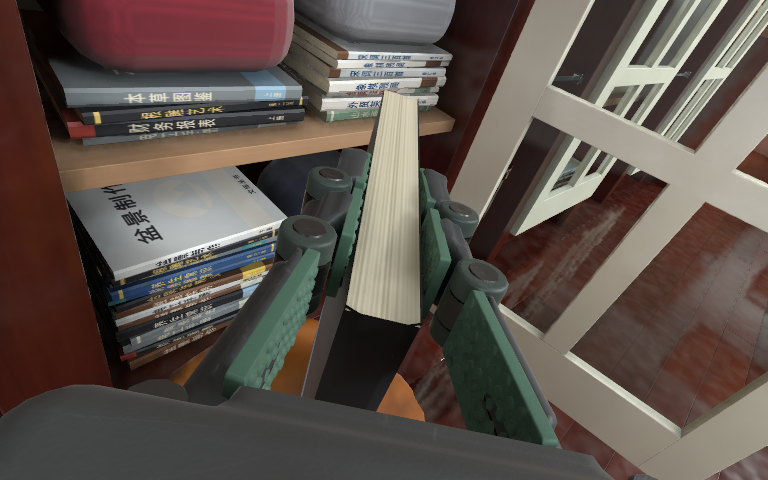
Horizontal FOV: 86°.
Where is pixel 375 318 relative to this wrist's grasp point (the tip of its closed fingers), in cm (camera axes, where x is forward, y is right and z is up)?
(-6.2, -0.4, -3.6)

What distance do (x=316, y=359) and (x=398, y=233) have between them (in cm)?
9.8

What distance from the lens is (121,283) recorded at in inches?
17.16

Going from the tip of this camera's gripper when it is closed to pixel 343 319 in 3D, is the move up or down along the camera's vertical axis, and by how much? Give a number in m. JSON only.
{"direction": "down", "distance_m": 0.037}

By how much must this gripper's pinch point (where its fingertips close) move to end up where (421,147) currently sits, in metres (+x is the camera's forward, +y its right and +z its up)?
(0.524, 0.062, 0.142)

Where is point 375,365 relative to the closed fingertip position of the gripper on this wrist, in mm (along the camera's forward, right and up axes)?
(-49, -4, -52)

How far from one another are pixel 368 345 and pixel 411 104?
0.170 metres

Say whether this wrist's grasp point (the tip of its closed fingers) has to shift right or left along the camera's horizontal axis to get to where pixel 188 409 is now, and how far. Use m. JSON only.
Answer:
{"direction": "left", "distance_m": 0.022}

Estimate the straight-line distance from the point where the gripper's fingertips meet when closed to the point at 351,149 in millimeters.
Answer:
29

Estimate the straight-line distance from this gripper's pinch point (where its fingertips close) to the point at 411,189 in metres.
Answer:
0.012

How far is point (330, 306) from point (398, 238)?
80mm

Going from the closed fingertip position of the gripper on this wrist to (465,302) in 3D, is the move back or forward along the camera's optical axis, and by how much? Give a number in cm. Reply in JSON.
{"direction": "back", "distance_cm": 5.7}

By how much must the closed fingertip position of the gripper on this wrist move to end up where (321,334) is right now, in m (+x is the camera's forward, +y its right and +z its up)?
(0.058, -0.036, -0.068)

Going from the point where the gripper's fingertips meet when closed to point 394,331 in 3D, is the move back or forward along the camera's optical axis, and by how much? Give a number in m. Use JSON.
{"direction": "back", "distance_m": 0.059}

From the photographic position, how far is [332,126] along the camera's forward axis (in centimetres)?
49.4

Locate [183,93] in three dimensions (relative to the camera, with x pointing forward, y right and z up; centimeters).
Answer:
(36.1, -17.7, 12.9)

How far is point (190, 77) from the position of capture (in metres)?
0.378

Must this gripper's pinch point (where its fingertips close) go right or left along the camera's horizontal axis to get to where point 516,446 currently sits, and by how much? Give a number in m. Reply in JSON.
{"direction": "right", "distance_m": 0.017}

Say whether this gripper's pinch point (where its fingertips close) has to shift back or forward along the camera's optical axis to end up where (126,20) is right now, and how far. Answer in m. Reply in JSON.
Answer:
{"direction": "forward", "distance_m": 0.132}

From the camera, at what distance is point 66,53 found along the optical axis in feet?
1.144
